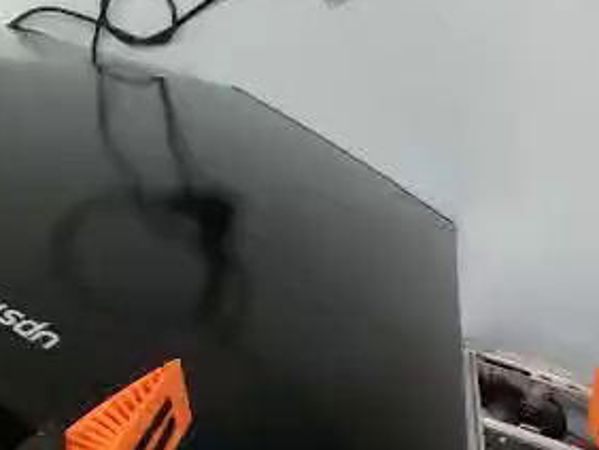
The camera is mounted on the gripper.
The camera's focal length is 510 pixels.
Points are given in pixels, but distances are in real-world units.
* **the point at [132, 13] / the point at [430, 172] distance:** 59 cm.
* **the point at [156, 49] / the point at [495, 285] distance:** 74 cm.
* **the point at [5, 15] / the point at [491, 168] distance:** 92 cm.
